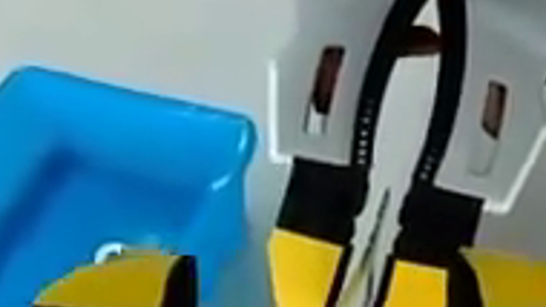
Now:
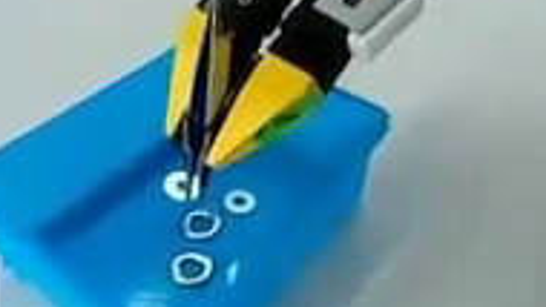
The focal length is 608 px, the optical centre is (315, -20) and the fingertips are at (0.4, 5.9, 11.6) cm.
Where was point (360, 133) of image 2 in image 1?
[223, 145]
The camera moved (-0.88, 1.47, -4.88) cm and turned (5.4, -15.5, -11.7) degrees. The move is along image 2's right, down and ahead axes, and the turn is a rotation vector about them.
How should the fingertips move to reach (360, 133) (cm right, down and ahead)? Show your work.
Same point in image 1: (223, 145)
Lens distortion: small
Without the rotation = (223, 145) rotated by (-5.4, 15.5, 11.7) degrees = (349, 200)
Parallax in y = 200 - 133 = 67 px
Pixels from centre = 200 - (-20) = 220 px
Depth = (focal length * move down - pixels from centre * move ahead) / parallax = (608 * 1.47 - 220 * (-4.88)) / 67 = (893.76 - (-1073.6)) / 67 = 1967.36 / 67 = 29.4 cm
Right of the camera = (x - centre x) * depth / focal length = (360 - 315) * 29.4 / 608 = 2.2 cm
Down from the camera = (y - centre y) * depth / focal length = (133 - (-20)) * 29.4 / 608 = 7.4 cm
From the fingertips = (right, down, depth) - fingertips = (2.2, 7.4, 29.4) - (0.4, 5.9, 11.6) = (1.8, 1.5, 17.8) cm
If I closed now, would that point be between the fingertips? no
